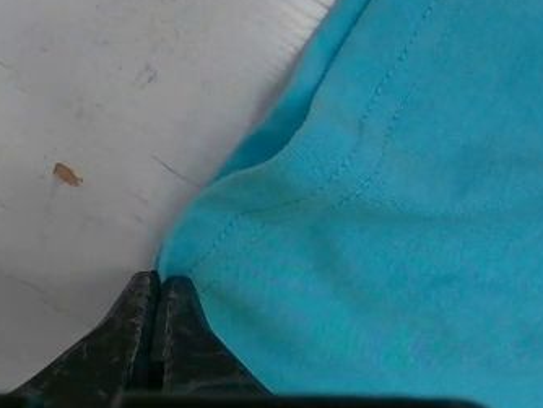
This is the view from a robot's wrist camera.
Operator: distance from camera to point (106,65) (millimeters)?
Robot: Its depth is about 138mm.
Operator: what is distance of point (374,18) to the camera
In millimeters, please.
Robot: About 138mm from the camera.
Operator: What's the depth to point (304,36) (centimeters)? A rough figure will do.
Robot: Close to 14cm.
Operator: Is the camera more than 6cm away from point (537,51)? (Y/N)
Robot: Y
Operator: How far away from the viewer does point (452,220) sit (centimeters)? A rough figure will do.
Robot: Close to 15cm.
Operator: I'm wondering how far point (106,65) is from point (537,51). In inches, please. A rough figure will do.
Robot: About 4in.
